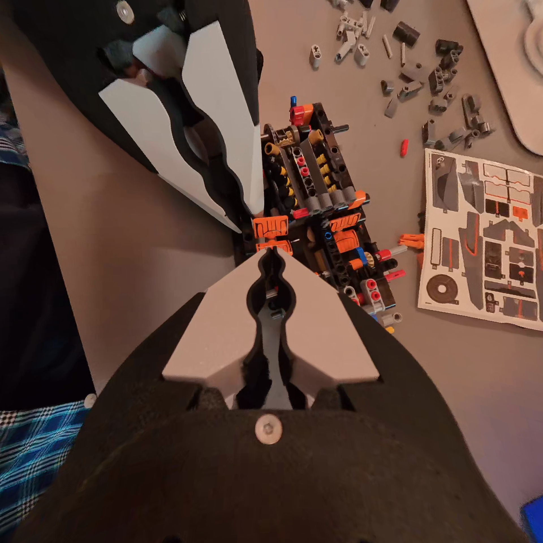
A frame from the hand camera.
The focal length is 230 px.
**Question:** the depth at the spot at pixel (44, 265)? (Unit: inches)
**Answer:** 6.4 inches

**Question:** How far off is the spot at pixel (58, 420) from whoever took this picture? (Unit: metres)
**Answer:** 0.158 metres

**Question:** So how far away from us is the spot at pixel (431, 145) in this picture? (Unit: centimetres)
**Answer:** 21.7 centimetres

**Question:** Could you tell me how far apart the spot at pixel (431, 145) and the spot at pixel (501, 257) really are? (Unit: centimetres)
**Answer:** 11.9 centimetres

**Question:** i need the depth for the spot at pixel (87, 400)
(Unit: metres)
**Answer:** 0.175 metres

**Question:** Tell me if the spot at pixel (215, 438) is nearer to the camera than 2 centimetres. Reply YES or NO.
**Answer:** NO

